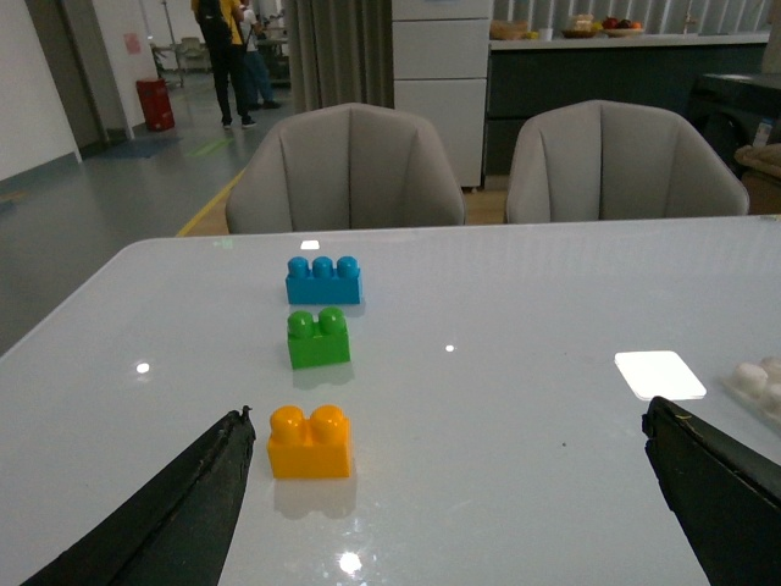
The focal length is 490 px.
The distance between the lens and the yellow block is 37.6 cm.
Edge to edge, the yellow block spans 6.5 cm.
